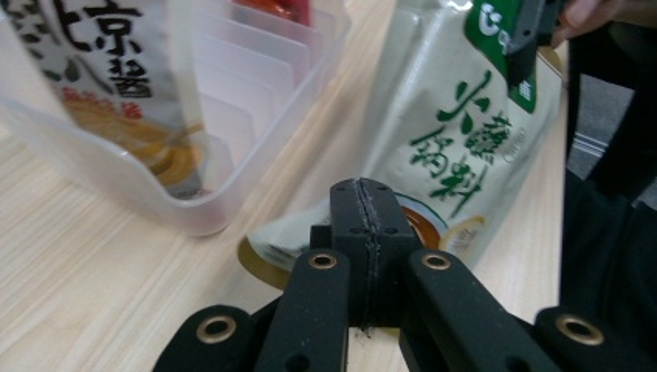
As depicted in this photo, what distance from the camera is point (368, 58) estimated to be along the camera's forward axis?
34.1 cm

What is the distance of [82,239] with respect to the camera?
20.5cm

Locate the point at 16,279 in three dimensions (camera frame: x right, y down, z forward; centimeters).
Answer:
(-17.5, 5.2, 18.8)

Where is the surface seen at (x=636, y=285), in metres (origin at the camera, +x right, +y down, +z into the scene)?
(0.229, 0.074, 0.249)

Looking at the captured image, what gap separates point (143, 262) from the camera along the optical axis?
0.20 m

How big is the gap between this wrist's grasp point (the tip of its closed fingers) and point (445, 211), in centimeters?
7.0

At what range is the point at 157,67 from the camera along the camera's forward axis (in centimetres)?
13.1

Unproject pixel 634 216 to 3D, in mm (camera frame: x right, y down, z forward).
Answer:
(282, 28, 308)

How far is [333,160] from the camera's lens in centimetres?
25.9

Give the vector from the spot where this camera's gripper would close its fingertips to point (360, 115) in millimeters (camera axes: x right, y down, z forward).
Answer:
(18, -69, 178)

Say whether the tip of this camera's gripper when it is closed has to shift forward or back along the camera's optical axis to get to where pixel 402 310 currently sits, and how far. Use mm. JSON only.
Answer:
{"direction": "back", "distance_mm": 36}

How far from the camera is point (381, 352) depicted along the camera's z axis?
183mm

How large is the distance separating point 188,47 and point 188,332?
0.377 ft

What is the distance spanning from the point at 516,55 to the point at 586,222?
0.26 meters

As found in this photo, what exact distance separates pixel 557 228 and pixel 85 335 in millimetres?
302

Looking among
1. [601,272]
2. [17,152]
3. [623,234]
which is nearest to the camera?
[17,152]

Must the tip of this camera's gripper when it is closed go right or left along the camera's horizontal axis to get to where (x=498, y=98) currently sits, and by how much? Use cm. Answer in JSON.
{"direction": "right", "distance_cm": 6.1}

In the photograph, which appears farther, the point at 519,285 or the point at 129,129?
the point at 519,285

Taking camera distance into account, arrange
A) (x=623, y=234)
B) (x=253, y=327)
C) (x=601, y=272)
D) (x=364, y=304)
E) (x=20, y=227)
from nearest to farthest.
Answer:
1. (x=253, y=327)
2. (x=364, y=304)
3. (x=20, y=227)
4. (x=601, y=272)
5. (x=623, y=234)

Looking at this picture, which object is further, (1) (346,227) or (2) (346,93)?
(2) (346,93)

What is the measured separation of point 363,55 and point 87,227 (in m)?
0.28

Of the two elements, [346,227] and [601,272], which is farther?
[601,272]

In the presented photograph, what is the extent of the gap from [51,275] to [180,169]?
4.03 inches

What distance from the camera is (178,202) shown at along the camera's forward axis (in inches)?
6.51

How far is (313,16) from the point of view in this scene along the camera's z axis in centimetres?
27.8

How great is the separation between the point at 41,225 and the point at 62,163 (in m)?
0.04

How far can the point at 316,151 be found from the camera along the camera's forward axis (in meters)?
0.26
